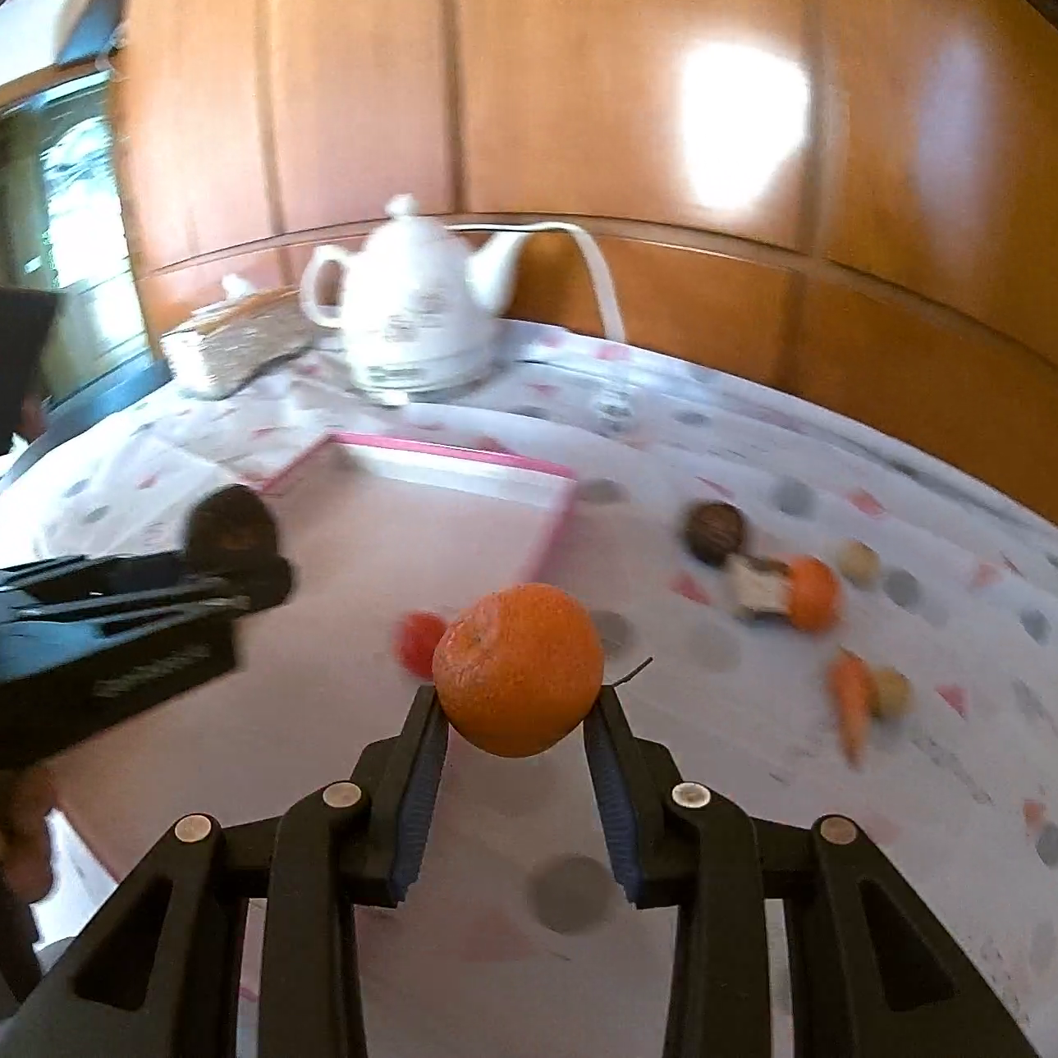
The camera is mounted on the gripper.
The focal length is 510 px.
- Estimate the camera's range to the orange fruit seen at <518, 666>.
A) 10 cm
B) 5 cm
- A)
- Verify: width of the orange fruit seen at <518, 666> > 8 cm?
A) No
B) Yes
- A)
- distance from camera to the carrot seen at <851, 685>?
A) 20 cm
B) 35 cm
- A)
